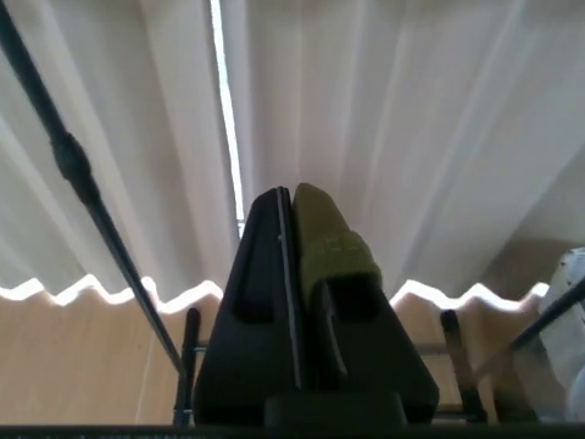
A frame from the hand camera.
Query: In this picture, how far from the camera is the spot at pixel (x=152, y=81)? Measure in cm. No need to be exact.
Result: Somewhere near 65 centimeters.
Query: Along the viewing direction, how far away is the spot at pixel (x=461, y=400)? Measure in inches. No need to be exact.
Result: Depth: 42 inches.
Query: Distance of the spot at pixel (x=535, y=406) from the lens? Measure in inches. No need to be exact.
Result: It's 34 inches away.
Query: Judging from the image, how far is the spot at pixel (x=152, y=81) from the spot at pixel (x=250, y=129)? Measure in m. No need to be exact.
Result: Close to 0.18 meters.
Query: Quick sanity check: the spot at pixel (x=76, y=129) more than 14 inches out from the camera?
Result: yes
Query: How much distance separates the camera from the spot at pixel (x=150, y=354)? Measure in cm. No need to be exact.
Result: It's 110 centimeters away.
